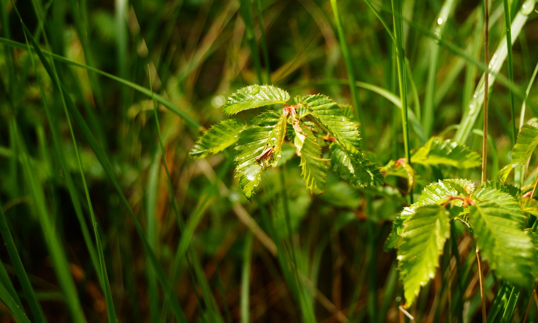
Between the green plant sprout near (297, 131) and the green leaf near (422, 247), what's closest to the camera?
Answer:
the green leaf
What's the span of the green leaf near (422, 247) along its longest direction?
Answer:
4.6 cm
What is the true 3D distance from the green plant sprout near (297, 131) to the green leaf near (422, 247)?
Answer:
8.2 cm
